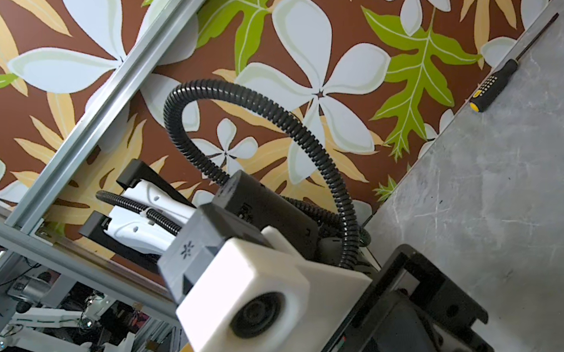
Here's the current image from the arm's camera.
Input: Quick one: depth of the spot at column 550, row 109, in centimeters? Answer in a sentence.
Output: The z-distance from the camera to the spot at column 550, row 109 is 45.0 cm.
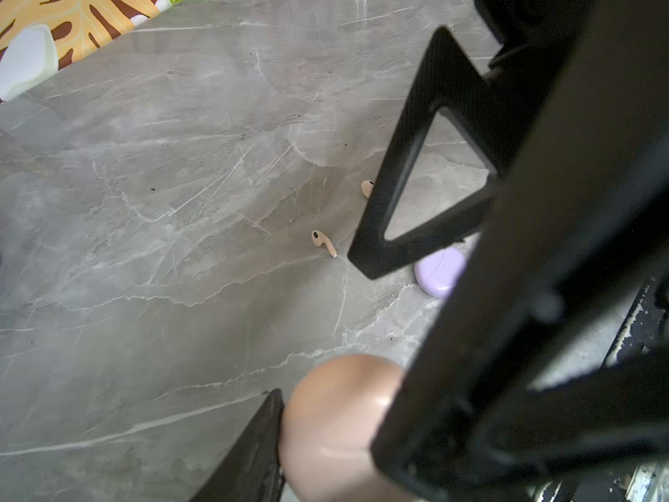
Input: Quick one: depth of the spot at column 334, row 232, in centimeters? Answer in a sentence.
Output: The z-distance from the camera to the spot at column 334, row 232 is 29.8 cm.
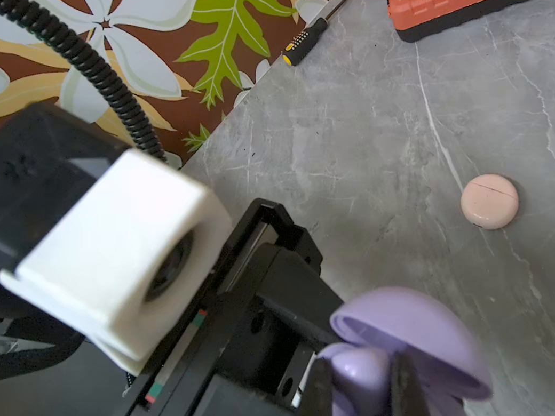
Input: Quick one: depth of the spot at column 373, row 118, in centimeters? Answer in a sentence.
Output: The z-distance from the camera to the spot at column 373, row 118 is 43.7 cm.
